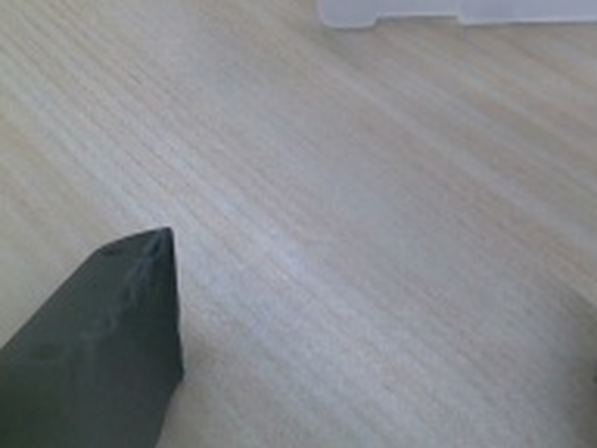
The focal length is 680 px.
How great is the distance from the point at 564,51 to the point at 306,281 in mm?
74

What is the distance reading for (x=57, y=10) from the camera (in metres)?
0.151

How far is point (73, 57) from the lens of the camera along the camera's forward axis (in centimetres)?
14.4

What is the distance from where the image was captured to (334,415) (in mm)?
102

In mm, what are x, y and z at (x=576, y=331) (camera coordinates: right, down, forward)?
(45, 17, 106)

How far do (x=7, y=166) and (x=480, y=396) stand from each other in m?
0.094

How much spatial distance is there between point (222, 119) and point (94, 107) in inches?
1.02

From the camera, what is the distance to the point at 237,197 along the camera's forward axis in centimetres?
12.3

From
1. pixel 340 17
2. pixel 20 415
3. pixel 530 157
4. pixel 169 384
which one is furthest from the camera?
pixel 340 17

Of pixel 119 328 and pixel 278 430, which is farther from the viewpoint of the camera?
pixel 278 430

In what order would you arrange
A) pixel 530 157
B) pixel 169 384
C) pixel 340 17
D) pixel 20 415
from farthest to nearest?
pixel 340 17 > pixel 530 157 > pixel 169 384 > pixel 20 415

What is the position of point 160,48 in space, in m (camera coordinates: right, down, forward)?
(-0.029, -0.037, 0.144)

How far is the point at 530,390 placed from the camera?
10.2 centimetres

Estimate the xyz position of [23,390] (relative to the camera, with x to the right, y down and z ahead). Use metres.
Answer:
(-0.025, 0.015, 0.062)

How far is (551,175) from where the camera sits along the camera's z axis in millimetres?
122

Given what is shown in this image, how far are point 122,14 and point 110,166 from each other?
0.041m

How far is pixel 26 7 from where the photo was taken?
15.2cm

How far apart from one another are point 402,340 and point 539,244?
30 millimetres

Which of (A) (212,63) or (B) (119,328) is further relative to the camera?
(A) (212,63)

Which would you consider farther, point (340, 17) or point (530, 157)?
point (340, 17)

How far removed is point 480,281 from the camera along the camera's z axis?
0.112 metres

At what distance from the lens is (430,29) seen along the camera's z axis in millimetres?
143

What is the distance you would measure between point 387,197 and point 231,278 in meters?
0.031
